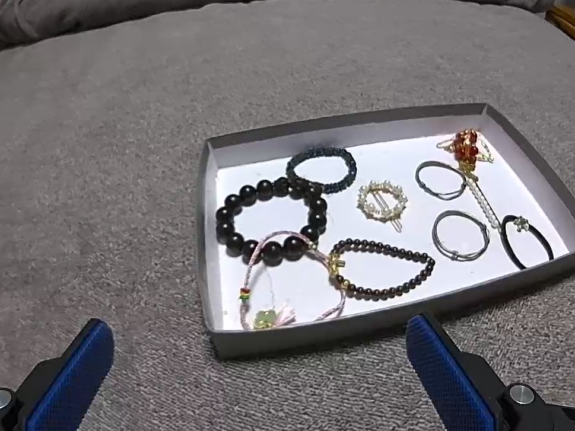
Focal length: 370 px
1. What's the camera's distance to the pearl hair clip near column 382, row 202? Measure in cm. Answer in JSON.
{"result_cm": 28.1}
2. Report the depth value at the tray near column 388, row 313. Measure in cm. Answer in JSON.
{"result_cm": 18.7}
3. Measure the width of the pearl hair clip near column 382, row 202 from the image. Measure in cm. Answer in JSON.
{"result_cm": 3.9}
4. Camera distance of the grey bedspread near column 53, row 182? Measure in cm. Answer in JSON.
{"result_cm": 34.3}
